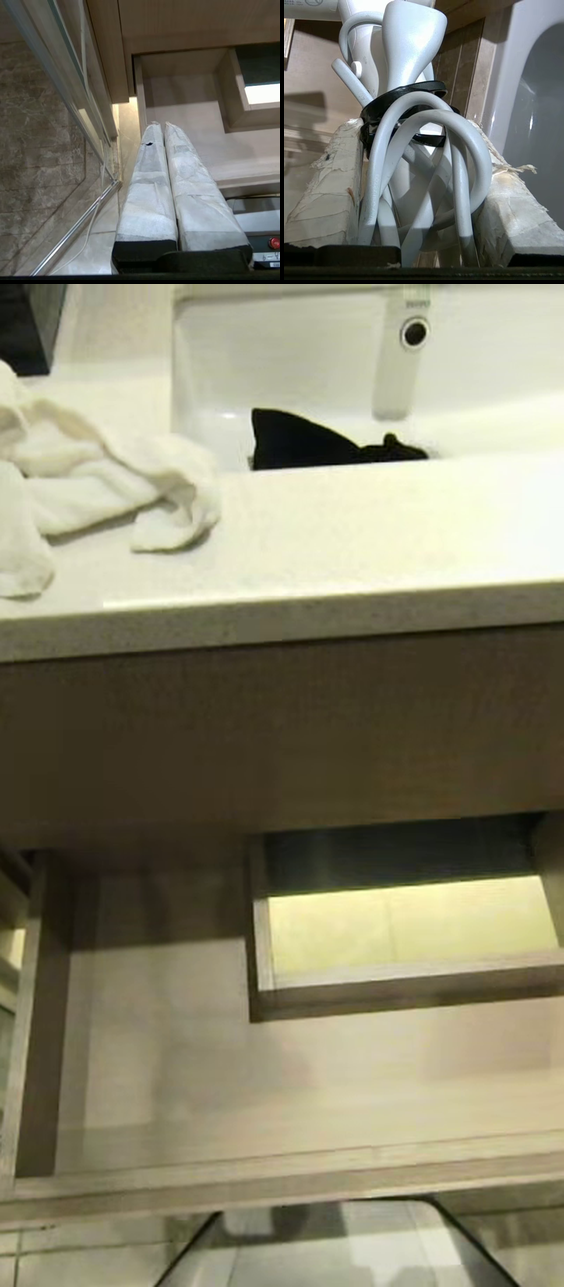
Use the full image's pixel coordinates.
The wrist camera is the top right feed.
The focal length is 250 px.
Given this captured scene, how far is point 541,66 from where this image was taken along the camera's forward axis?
88.5 centimetres

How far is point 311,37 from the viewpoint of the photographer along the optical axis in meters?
0.594

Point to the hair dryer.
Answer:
(407, 42)

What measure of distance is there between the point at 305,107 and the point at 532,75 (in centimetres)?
78.1

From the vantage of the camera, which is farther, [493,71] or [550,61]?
[550,61]

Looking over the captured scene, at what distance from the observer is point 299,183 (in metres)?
0.833

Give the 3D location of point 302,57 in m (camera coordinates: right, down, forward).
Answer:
(-0.302, -0.208, 0.588)

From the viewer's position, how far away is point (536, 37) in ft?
1.871

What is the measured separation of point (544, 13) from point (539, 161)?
0.601 meters

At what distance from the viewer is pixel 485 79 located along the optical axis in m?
0.534

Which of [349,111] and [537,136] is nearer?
[349,111]

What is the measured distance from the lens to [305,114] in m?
0.602

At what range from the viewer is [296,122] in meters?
0.592

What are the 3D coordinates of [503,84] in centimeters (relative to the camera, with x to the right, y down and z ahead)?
(15.8, -11.2, 53.1)

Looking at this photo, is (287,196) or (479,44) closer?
(479,44)

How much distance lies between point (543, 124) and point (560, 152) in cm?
12.0

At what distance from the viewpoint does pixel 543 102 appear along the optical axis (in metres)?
1.025

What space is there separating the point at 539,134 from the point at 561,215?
304 millimetres
